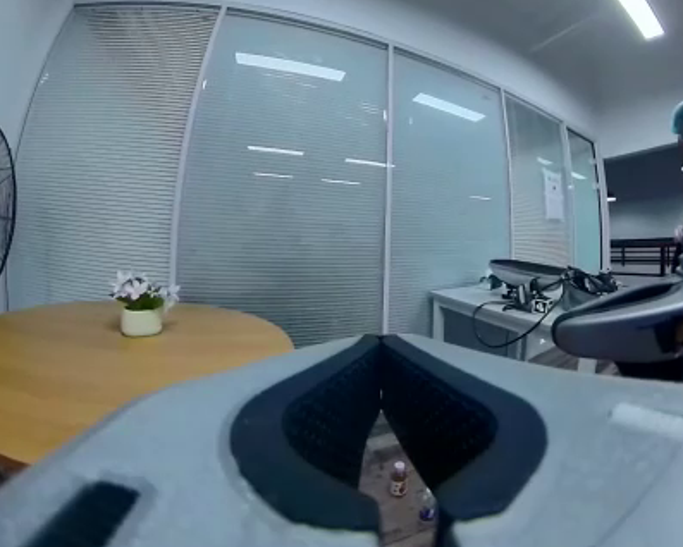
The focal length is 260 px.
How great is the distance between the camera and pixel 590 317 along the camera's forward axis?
11.6 centimetres

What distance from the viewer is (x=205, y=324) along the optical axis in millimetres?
926

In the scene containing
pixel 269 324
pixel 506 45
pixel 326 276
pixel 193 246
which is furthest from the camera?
pixel 506 45

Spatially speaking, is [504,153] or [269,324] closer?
[269,324]

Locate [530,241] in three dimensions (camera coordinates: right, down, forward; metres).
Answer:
(1.608, -0.204, 1.873)

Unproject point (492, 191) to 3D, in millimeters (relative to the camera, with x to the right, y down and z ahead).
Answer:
(1139, -579, 1678)

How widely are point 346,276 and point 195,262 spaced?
0.772 m

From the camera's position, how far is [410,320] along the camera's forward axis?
5.232 ft

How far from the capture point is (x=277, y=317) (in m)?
1.371

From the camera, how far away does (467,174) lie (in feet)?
5.225

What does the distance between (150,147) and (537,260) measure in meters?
2.878

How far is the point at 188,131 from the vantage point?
109.4cm

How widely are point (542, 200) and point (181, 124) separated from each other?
2801mm

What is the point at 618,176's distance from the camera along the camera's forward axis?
90.80 inches

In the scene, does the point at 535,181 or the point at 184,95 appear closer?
the point at 184,95

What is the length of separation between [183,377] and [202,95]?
129.5 cm

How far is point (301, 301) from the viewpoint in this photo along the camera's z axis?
1.395m
